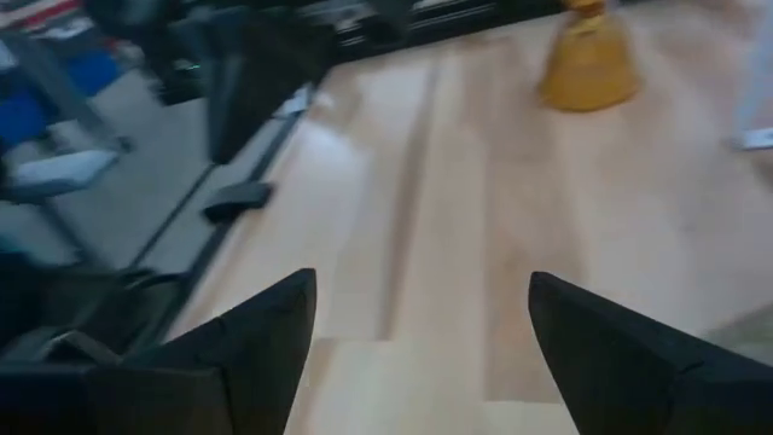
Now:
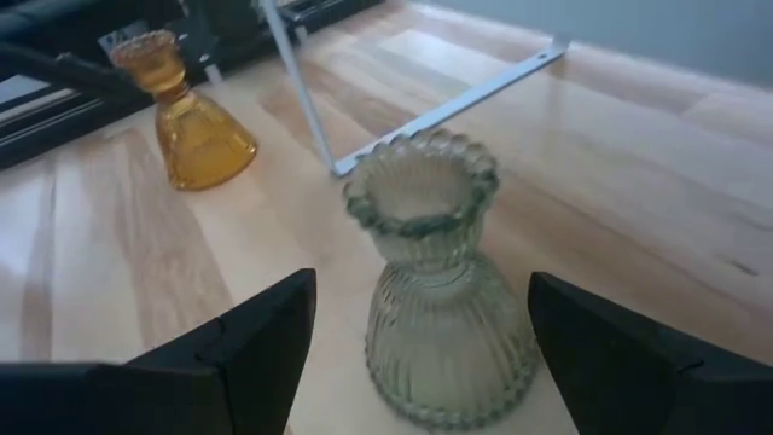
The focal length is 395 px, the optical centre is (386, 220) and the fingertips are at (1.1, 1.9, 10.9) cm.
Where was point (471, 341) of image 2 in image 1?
out of view
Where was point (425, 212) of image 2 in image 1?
out of view
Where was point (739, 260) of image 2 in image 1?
out of view
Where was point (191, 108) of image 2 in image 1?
[598, 27]
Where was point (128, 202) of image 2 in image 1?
[495, 100]
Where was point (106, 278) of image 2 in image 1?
[464, 158]
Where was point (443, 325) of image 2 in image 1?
out of view
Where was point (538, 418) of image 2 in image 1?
out of view
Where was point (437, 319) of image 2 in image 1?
out of view
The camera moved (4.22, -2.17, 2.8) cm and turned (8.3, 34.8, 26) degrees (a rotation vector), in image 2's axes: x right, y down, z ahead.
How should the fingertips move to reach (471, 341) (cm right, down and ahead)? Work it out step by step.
In image 1: out of view, so can't triangulate
Estimated depth ≈ 13.2 cm
Right of the camera = (x - centre x) · depth / focal length = (471 - 386) · 13.2 / 395 = 2.8 cm
Down from the camera = (y - centre y) · depth / focal length = (341 - 220) · 13.2 / 395 = 4.0 cm
From the fingertips = (right, down, depth) - fingertips = (2.8, 4.0, 13.2) - (1.1, 1.9, 10.9) = (1.7, 2.1, 2.3) cm
Between the fingers? no
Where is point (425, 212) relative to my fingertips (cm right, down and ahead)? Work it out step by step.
In image 1: out of view, so can't triangulate
Estimated depth ≈ 12.3 cm
Right of the camera = (x - centre x) · depth / focal length = (425 - 386) · 12.3 / 395 = 1.2 cm
Down from the camera = (y - centre y) · depth / focal length = (212 - 220) · 12.3 / 395 = -0.2 cm
From the fingertips = (right, down, depth) - fingertips = (1.2, -0.2, 12.3) - (1.1, 1.9, 10.9) = (0.1, -2.1, 1.4) cm
Between the fingers? no
